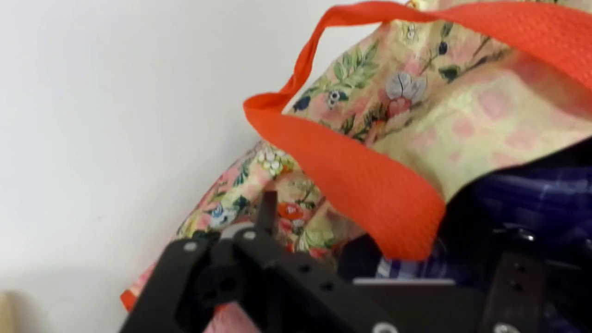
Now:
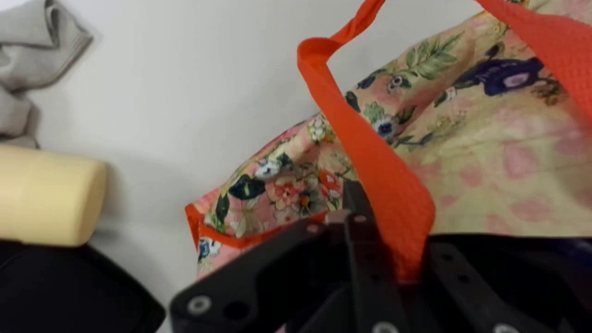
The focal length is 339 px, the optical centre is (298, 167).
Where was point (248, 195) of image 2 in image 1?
hidden
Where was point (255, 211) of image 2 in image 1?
hidden
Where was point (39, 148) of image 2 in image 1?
out of view
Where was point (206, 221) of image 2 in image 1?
hidden
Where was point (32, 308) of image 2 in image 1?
out of view
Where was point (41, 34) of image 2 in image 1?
out of view
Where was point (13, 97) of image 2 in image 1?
out of view
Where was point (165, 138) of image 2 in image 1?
[77, 240]
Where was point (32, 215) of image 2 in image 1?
out of view
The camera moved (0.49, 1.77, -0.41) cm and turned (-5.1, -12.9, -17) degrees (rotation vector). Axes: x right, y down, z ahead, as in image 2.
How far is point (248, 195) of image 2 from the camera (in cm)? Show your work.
In image 1: hidden, so can't triangulate
Estimated depth ≈ 25.6 cm
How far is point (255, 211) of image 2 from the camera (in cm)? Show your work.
In image 1: hidden, so can't triangulate
Estimated depth ≈ 26.3 cm
